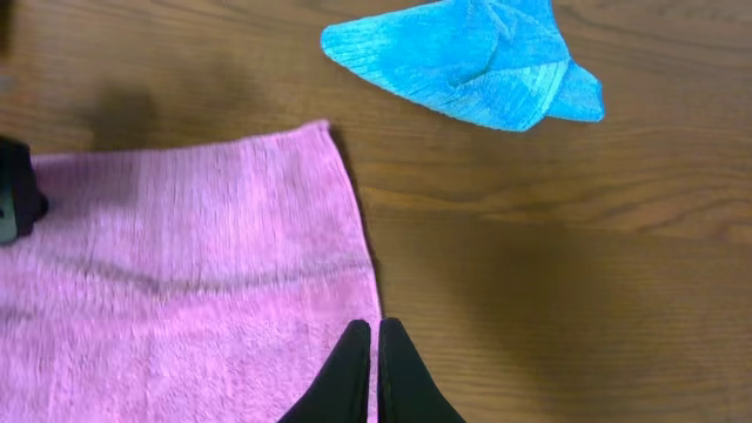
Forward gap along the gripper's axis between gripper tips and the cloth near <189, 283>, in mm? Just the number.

174

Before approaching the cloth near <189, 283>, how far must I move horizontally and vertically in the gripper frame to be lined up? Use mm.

144 left, 105 down

